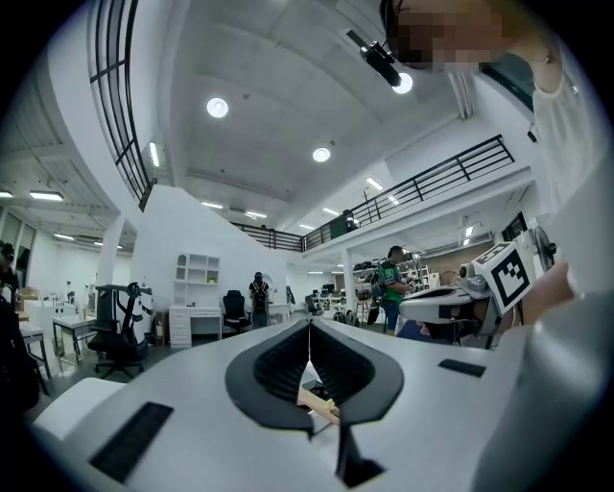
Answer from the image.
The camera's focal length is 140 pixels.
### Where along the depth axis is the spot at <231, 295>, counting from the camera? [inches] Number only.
120.5

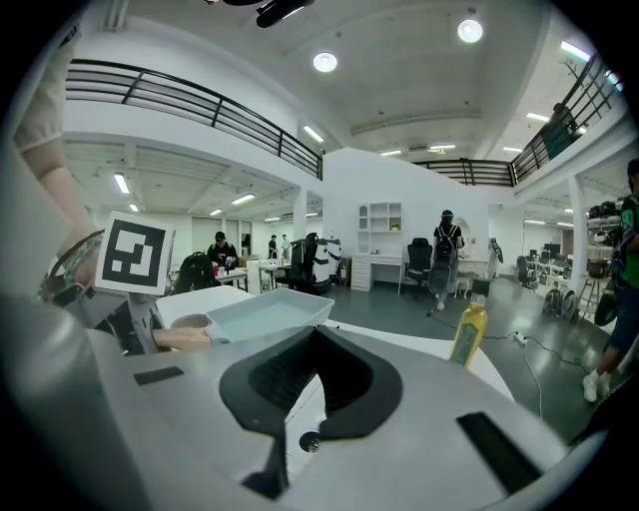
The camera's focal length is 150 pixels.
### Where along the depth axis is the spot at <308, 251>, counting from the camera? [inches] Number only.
84.8

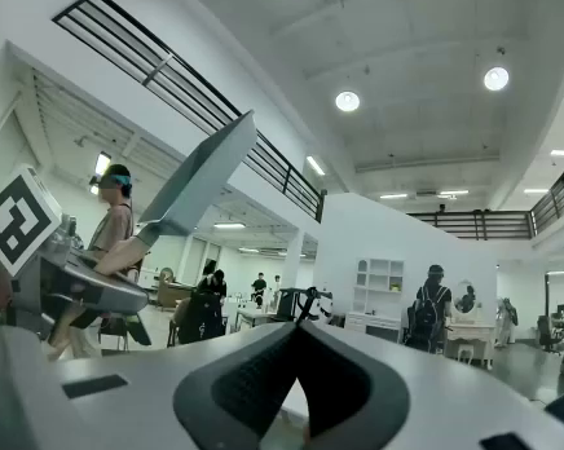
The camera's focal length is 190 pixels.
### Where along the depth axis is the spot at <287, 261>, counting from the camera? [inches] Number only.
164.7

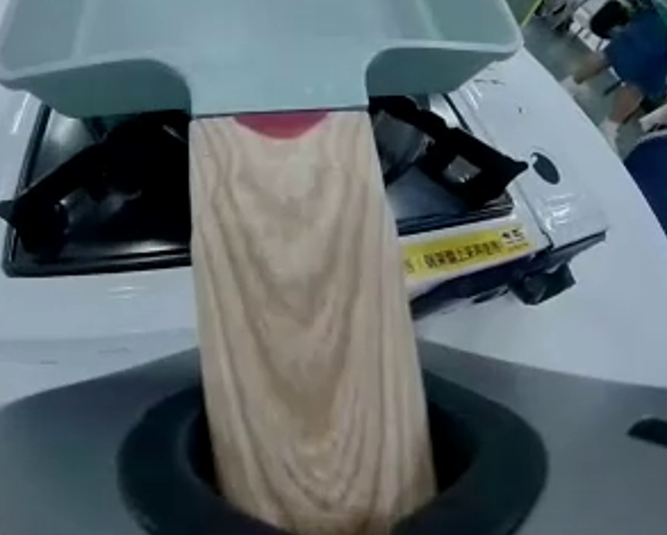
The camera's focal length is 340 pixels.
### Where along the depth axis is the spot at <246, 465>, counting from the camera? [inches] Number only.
2.8

